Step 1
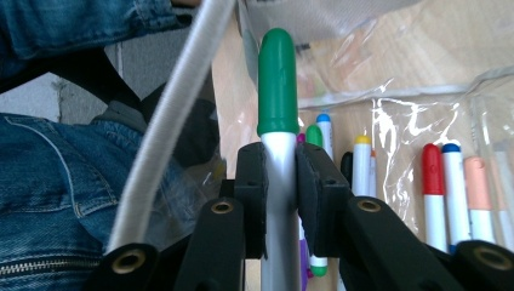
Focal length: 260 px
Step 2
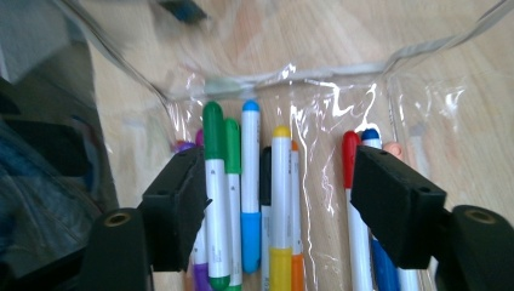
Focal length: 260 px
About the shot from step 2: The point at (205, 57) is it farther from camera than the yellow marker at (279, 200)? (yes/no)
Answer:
Yes.
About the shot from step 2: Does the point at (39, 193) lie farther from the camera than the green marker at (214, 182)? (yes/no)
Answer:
Yes.
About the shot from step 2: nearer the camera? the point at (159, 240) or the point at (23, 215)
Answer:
The point at (159, 240).
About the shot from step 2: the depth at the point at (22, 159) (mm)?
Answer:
Approx. 267 mm.
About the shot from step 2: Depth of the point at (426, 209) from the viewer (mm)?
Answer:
Approx. 70 mm.
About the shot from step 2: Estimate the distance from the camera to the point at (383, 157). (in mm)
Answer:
Approx. 93 mm.
